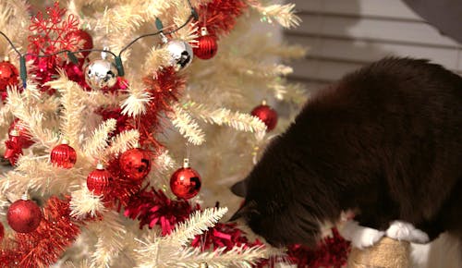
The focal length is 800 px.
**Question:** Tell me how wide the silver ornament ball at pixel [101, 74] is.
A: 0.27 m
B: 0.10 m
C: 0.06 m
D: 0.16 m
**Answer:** C: 0.06 m

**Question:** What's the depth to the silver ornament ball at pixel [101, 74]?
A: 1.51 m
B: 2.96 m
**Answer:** A: 1.51 m

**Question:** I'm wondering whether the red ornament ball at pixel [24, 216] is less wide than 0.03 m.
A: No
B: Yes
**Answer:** A: No

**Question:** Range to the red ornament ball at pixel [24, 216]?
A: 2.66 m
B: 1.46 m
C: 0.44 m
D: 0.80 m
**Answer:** B: 1.46 m

